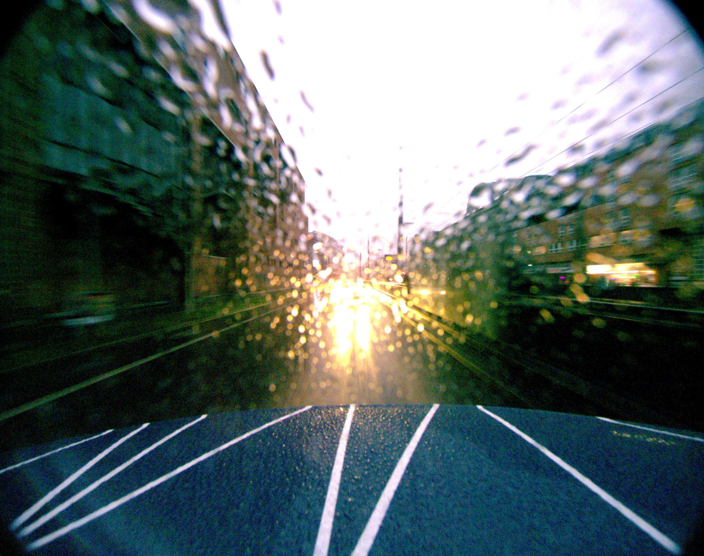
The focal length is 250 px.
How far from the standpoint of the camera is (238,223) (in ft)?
78.6

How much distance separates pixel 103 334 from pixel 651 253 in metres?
47.3

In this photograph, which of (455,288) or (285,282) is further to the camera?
(285,282)

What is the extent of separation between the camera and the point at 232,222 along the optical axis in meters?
24.0

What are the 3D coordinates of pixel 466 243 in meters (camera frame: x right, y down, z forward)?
(2.74, -0.90, 5.98)

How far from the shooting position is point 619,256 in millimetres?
32793

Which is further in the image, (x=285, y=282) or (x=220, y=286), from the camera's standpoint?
(x=285, y=282)

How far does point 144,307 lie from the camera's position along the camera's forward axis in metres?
13.3

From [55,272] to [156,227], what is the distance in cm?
375

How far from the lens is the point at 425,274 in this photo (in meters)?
9.05

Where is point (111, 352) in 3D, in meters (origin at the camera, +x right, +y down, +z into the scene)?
(-6.13, 1.82, 6.26)

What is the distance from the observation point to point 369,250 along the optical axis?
45563mm

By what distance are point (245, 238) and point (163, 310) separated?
12481mm

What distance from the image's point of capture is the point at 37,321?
8039 millimetres

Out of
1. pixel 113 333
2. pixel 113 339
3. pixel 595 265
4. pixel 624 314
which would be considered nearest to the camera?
pixel 113 339

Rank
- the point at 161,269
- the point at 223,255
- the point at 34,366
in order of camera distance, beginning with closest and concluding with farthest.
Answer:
the point at 34,366
the point at 161,269
the point at 223,255

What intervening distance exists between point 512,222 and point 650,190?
1563 inches

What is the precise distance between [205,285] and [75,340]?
1231 cm

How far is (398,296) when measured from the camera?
13.9 m

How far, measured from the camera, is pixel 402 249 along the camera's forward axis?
1545 centimetres

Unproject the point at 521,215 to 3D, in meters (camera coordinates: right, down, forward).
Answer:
(3.64, -1.40, 5.36)

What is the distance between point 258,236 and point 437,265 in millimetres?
22621

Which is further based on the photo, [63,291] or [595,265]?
[595,265]
